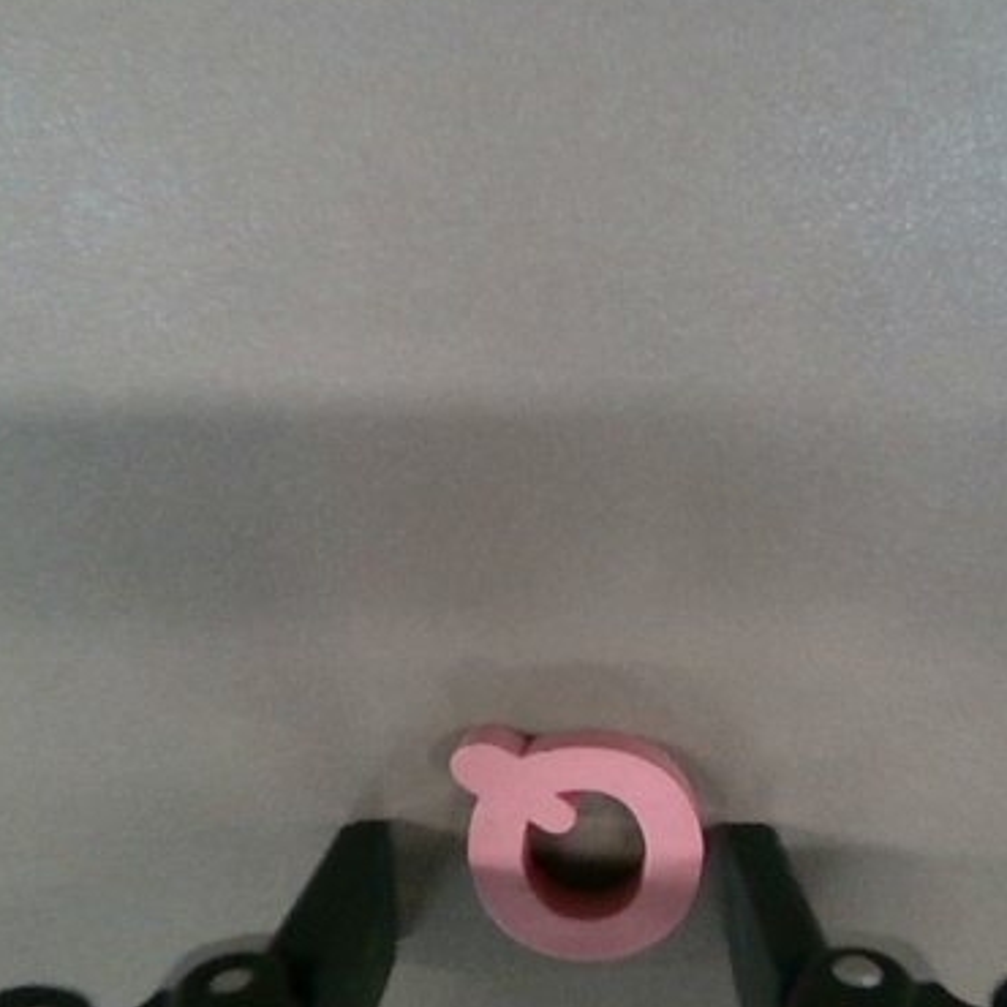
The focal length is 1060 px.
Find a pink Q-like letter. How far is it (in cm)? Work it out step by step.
Position in the image: (529, 782)
Edges: (469, 843), (703, 843)
Span in pixels = 703 - 469 = 234 px
Actual span ≈ 3.3 cm
Depth = focal length × actual span / span in pixels = 1060 × 3.3 / 234 = 14.9 cm
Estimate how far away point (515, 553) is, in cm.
14.9
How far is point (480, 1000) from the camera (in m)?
0.16
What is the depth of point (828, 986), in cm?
10.9
